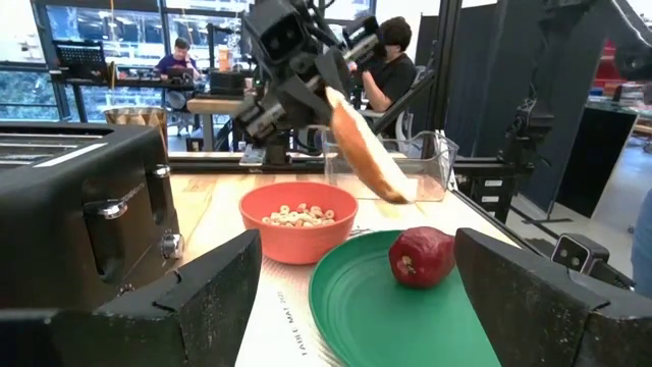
Which object lies further away from the lens, the point at (579, 191) or the point at (330, 112)?
Answer: The point at (579, 191) is deeper.
Camera-to-point at (34, 52) range?
Answer: 3.23 m from the camera.
Along the viewing direction, how far away is the point at (599, 230)?
Answer: The depth is 2.80 m.
